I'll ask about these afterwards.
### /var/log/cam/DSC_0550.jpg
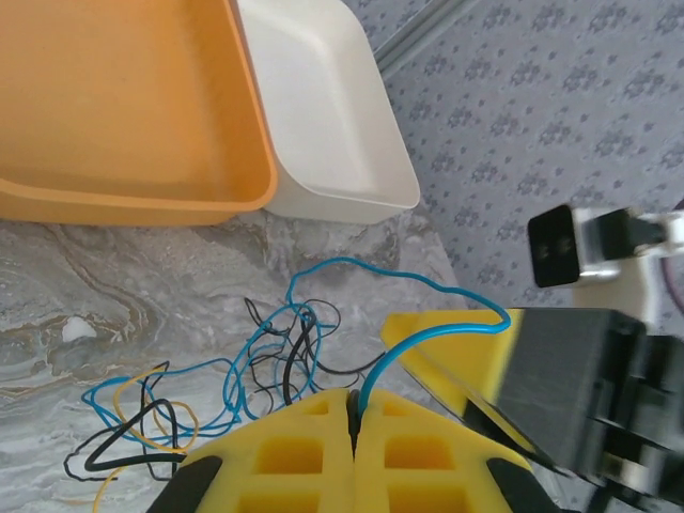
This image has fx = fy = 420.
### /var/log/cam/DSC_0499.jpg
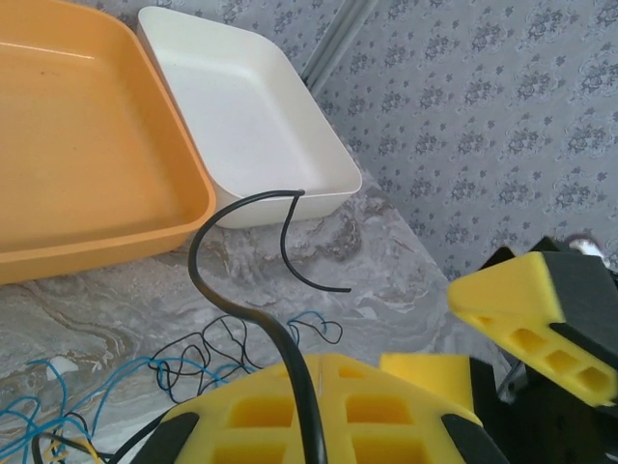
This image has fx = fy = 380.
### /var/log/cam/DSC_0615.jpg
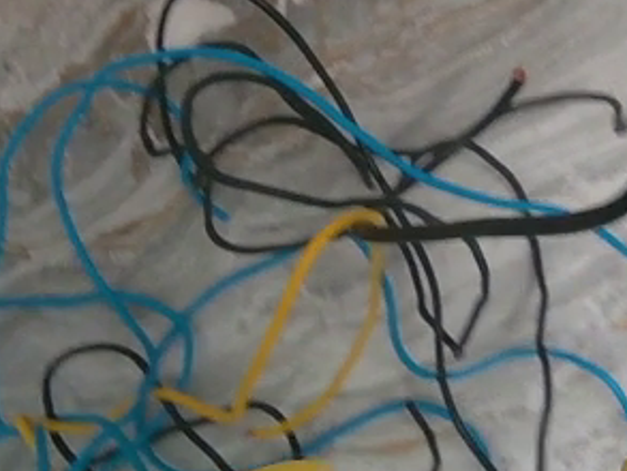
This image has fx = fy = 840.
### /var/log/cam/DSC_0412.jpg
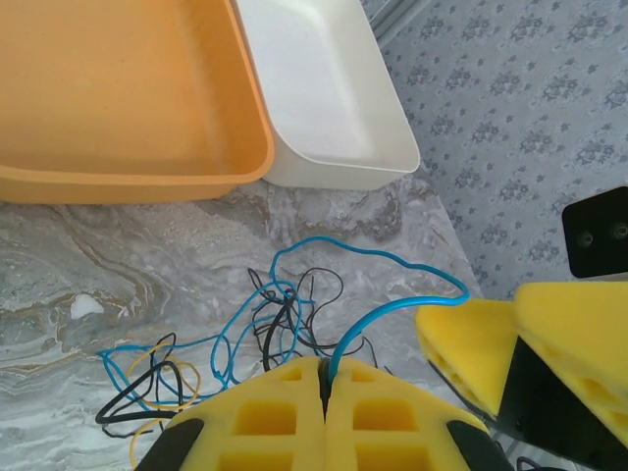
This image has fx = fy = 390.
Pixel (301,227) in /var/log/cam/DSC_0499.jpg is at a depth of 562 millimetres.
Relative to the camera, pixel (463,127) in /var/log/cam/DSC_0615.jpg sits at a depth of 194 millimetres.
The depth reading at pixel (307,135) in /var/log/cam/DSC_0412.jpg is 520 millimetres.
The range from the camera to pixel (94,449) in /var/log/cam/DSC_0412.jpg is 259 millimetres.
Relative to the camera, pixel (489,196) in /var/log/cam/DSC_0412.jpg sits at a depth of 704 millimetres.
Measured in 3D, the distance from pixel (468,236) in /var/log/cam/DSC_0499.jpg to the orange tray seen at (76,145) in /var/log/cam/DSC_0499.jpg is 644 millimetres.
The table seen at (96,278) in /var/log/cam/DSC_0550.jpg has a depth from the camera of 324 millimetres.
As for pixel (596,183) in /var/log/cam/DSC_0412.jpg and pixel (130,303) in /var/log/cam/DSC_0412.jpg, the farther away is pixel (596,183) in /var/log/cam/DSC_0412.jpg.
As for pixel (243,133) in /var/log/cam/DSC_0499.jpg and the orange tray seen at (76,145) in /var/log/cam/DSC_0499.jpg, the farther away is pixel (243,133) in /var/log/cam/DSC_0499.jpg.
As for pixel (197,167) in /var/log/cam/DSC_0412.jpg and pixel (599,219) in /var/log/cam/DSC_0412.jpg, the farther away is pixel (197,167) in /var/log/cam/DSC_0412.jpg.
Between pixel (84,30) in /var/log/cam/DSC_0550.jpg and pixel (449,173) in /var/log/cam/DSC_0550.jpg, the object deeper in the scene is pixel (449,173) in /var/log/cam/DSC_0550.jpg.
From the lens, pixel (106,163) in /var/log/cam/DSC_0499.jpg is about 439 millimetres away.
